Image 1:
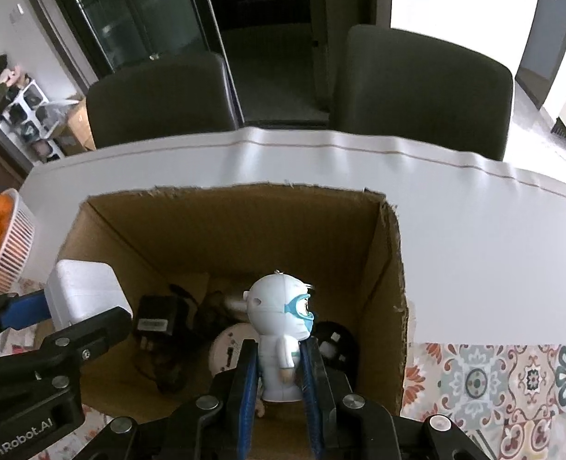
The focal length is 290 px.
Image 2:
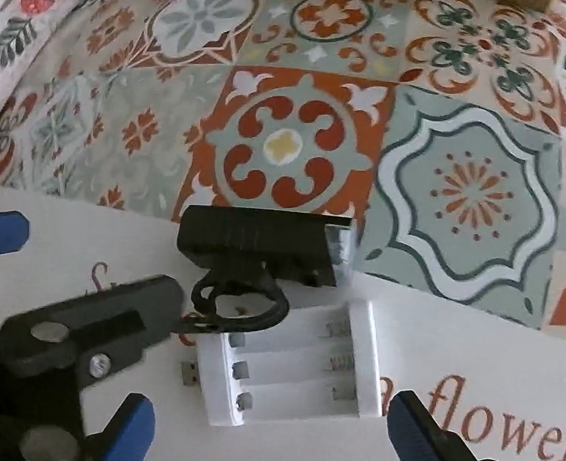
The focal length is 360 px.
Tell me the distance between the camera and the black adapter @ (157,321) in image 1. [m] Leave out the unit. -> 0.249
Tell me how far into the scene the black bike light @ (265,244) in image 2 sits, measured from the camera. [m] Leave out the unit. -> 0.133
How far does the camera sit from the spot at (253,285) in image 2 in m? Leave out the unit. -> 0.135
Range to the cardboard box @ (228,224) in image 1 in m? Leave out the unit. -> 0.208
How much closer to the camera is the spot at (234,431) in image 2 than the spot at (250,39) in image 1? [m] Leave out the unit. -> 2.203
